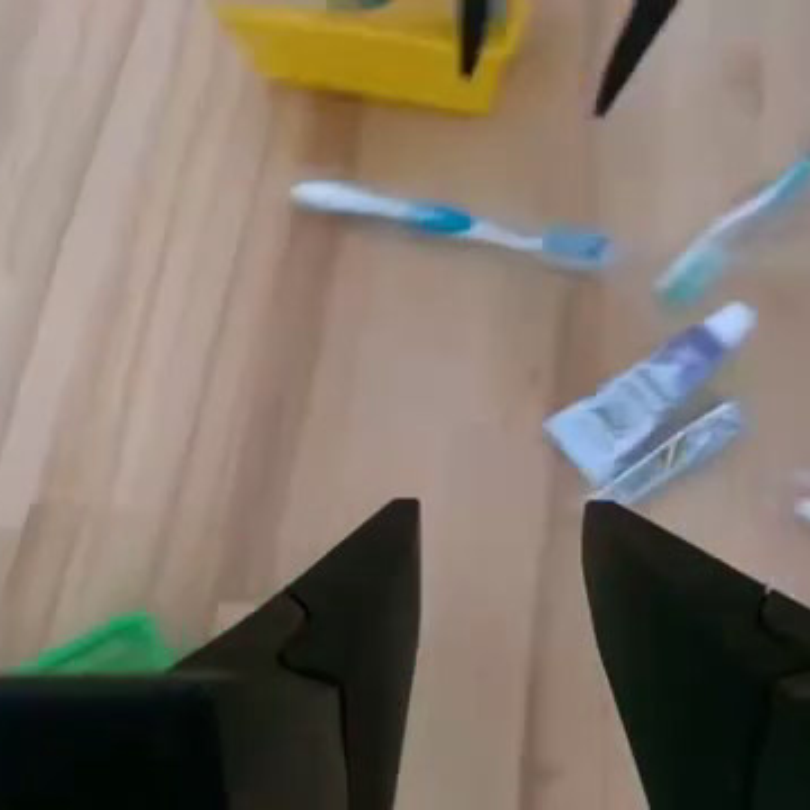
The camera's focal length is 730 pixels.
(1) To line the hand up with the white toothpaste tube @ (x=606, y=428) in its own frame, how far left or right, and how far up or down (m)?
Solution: 0.061 metres to the right, 0.060 metres down
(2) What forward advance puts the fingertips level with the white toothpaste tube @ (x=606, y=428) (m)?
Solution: roughly 0.199 metres
